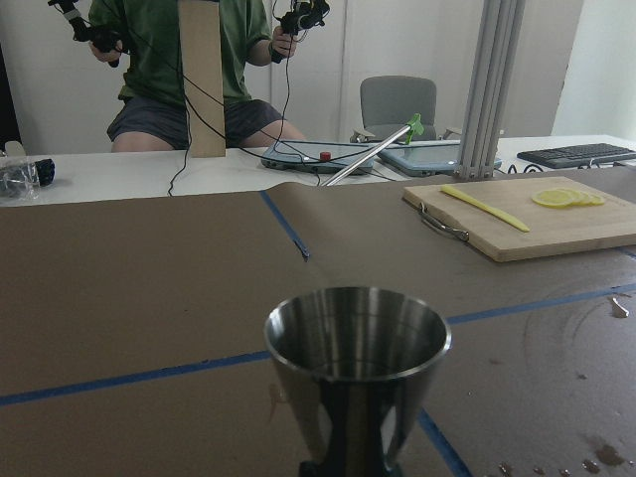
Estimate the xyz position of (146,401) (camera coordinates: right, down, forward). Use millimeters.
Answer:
(-121, 113, 325)

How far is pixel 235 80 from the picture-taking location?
1.62 metres

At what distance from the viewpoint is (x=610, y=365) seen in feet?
1.25

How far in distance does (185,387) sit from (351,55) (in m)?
2.62

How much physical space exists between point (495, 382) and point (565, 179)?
1.939 ft

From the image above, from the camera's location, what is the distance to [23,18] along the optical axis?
2.06m

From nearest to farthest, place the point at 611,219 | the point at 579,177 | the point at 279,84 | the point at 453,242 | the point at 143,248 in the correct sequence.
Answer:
the point at 143,248 < the point at 453,242 < the point at 611,219 < the point at 579,177 < the point at 279,84

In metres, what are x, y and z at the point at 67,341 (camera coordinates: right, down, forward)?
(-0.208, 0.083, 0.381)

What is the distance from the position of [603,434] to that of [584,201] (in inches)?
18.50

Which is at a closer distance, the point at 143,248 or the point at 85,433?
the point at 85,433

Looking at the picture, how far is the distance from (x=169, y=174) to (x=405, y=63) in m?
2.11

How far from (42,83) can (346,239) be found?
7.296 feet

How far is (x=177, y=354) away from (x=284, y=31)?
1.25 m

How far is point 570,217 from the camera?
64.8 centimetres

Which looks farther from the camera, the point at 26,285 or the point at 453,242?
the point at 453,242

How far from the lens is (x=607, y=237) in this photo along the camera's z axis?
0.59 meters

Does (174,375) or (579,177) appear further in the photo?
(579,177)

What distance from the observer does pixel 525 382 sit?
0.36m

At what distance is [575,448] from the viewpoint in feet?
0.99

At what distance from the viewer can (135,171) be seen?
1.15 m

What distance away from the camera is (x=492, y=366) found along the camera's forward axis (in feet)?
1.23

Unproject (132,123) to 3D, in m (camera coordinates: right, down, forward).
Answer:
(-0.573, -0.363, 1.426)

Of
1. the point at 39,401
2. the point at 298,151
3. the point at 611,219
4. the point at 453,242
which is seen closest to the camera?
the point at 39,401
